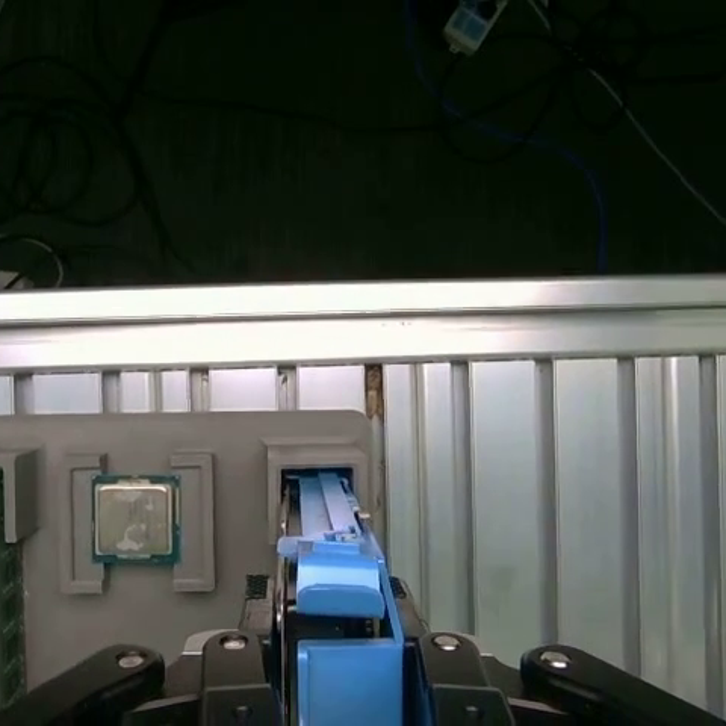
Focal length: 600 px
Scanning the image like a line of English text, which would you come to first, the disk located at x=335, y=581 or the processor chip located at x=135, y=519?
the processor chip
If the wrist camera were rolled a full turn about its viewing axis before the shot, which side of the processor chip located at x=135, y=519 would the disk located at x=335, y=581 appear on, left or right?
right
With two side-by-side cameras at this spot, which would have the smaller pixel offset between views: the disk located at x=335, y=581 or the processor chip located at x=135, y=519?
the processor chip
From which side should air be blown at the grey holder tray located at x=38, y=439 to move it toward the photo's middle, left or right?
left
